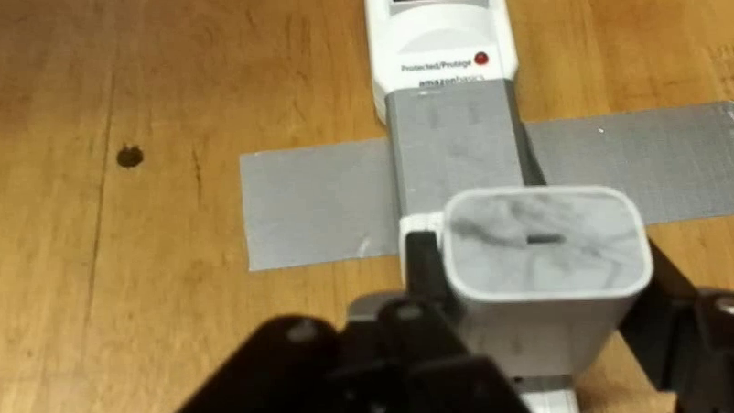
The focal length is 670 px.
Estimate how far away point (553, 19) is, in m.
0.273
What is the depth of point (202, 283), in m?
0.227
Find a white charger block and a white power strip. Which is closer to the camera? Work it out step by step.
White charger block: at (535, 327), depth ≈ 14.6 cm
White power strip: at (438, 33), depth ≈ 23.2 cm
Depths: 14.6 < 23.2
Closer to the camera: white charger block
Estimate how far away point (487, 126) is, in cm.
21.9
